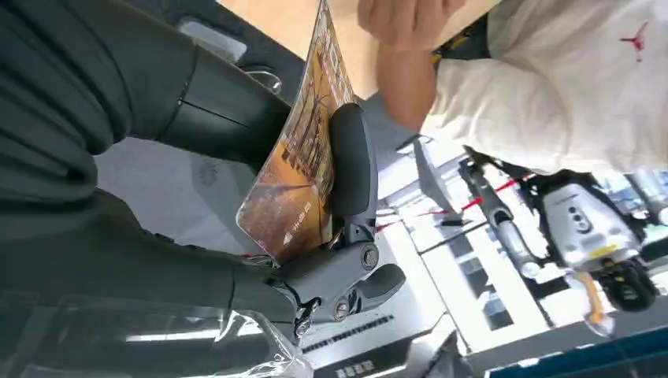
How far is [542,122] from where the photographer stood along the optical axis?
0.571 meters

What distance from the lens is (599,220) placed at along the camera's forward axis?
1455 mm

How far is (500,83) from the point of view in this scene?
0.556 metres

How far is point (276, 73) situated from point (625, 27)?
4.539ft

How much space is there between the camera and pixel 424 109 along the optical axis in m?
0.590

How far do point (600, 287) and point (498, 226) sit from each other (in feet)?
1.583

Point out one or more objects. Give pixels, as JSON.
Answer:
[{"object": "card", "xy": [303, 157]}]

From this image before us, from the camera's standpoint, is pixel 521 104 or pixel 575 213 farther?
pixel 575 213

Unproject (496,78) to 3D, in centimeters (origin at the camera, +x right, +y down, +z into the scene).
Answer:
(26.6, -18.6, 55.6)

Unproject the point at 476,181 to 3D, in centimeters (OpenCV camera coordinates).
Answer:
(77.4, -5.4, 185.9)

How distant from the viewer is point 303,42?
0.427 metres

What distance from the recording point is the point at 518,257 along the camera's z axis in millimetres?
1672

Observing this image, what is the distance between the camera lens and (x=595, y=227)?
1.454 metres

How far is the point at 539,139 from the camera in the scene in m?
0.580

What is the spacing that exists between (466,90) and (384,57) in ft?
0.504

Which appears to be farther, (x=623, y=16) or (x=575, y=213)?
(x=575, y=213)

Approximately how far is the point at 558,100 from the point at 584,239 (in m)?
1.204
